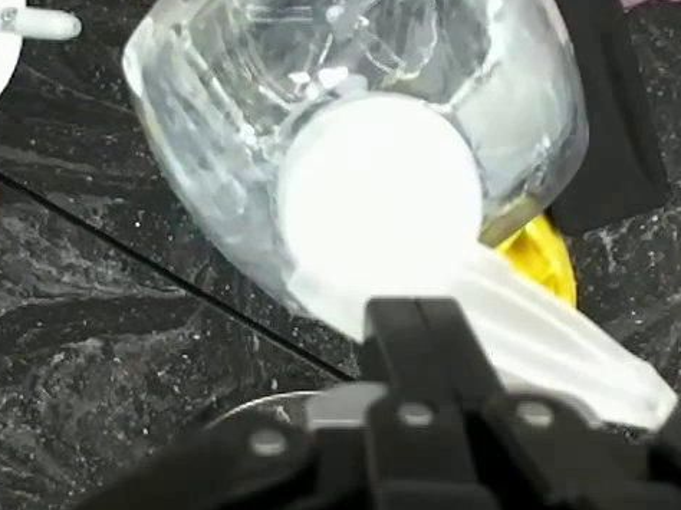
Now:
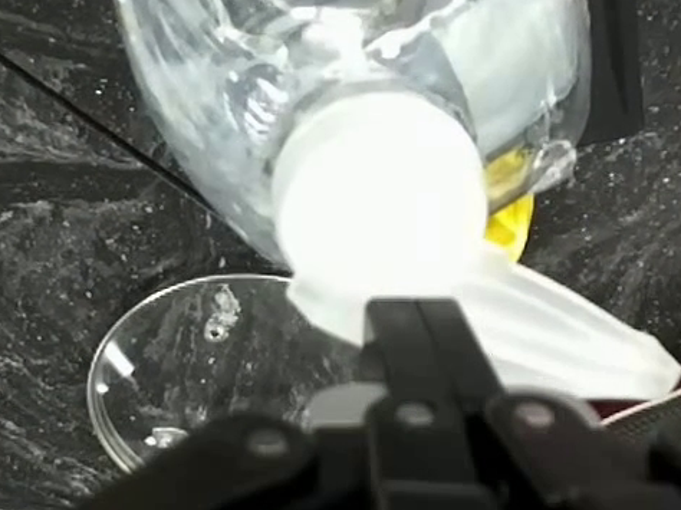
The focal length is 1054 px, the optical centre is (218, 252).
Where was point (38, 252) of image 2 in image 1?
[92, 391]
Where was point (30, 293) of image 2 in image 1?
[88, 436]
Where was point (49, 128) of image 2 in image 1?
[93, 265]
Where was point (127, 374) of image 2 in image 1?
out of view
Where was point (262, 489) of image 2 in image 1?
on the gripper
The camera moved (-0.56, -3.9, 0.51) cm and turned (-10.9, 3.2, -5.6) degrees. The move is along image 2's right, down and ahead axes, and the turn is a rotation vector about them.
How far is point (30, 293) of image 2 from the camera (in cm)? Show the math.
Match in image 1: (88, 436)
Lens distortion: small
Corrected for the turn = (88, 436) rotated by (10.9, -3.2, 5.6) degrees = (22, 218)
Shift in y = 218 - 293 = -75 px
Pixels from centre = 218 - 252 = -34 px
Depth = (focal length * move down - pixels from centre * move ahead) / shift = (1054 * (-3.9) - (-34) * 0.51) / (-75) = (-4110.6 - (-17.34)) / (-75) = -4093.26 / (-75) = 54.6 cm
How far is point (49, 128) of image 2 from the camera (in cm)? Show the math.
Match in image 1: (93, 265)
Lens distortion: small
Corrected for the turn = (93, 265) rotated by (10.9, -3.2, 5.6) degrees = (39, 46)
Shift in y = 46 - 128 = -82 px
Pixels from centre = 46 - 252 = -206 px
Depth = (focal length * move down - pixels from centre * move ahead) / shift = (1054 * (-3.9) - (-206) * 0.51) / (-82) = (-4110.6 - (-105.06)) / (-82) = -4005.54 / (-82) = 48.8 cm
